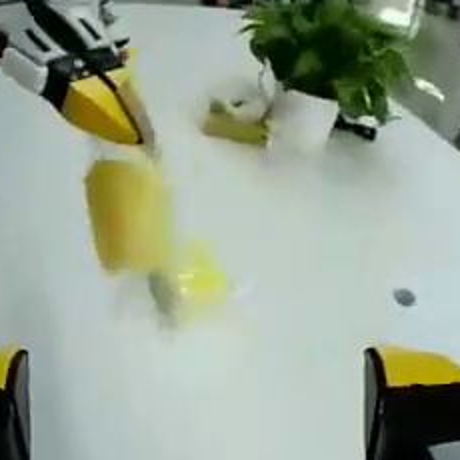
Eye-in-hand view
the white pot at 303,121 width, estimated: 132 mm
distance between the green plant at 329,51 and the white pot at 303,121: 166 mm
